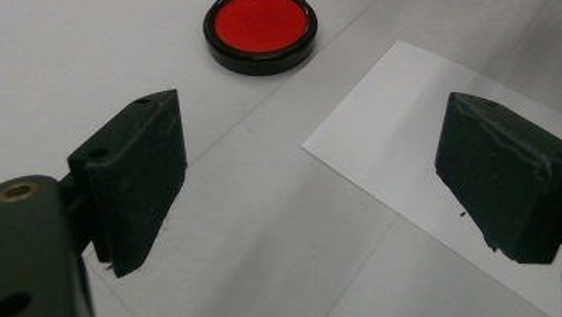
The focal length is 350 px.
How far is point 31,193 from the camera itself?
0.064 metres

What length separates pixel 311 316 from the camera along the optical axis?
14.1 centimetres

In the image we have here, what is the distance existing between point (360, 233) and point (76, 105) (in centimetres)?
16.5

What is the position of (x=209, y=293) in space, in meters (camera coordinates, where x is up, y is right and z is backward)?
(-0.055, -0.029, -0.146)

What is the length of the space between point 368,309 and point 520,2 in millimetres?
237

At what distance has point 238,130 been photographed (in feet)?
0.609

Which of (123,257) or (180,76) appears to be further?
(180,76)

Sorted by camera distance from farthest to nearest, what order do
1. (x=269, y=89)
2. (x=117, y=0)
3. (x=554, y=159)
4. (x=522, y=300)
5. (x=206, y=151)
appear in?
1. (x=117, y=0)
2. (x=269, y=89)
3. (x=206, y=151)
4. (x=522, y=300)
5. (x=554, y=159)

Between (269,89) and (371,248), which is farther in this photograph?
(269,89)

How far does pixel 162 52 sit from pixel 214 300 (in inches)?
5.84

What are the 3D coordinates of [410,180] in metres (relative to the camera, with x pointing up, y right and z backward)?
(-0.011, 0.063, -0.170)

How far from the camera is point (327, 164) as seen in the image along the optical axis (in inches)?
6.90

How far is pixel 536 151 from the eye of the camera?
59 millimetres

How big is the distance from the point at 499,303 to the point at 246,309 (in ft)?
0.337

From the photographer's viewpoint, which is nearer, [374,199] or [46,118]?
[374,199]

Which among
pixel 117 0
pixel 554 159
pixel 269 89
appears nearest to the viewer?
pixel 554 159

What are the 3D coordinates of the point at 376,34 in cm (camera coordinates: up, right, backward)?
(8.0, 6.2, -22.2)

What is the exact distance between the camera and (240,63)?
7.74 inches

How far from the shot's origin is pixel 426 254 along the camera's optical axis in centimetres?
15.3

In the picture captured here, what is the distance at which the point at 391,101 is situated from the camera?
195mm

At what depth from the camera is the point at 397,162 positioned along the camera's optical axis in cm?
17.5

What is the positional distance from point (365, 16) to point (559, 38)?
12.6 cm

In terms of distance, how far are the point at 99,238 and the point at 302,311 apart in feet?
0.316
